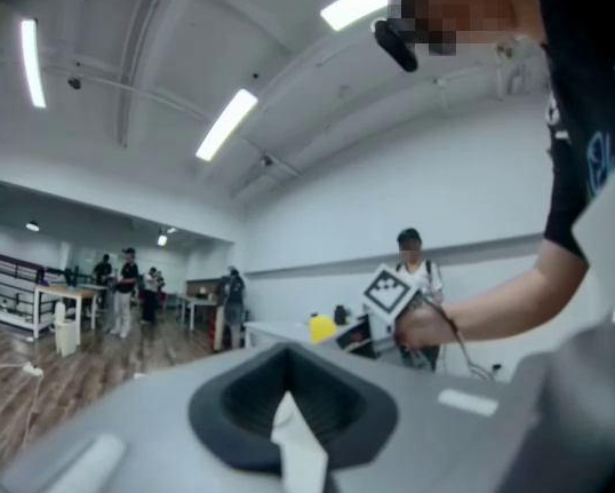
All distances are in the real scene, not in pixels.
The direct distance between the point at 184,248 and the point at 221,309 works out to 5.10 meters.
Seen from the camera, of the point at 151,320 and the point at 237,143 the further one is the point at 151,320.
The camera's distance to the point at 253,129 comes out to 2.22 meters.
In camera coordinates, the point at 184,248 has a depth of 5.90 meters.
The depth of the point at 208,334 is 3.17 meters.
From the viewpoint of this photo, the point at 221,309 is 2.37 meters away.
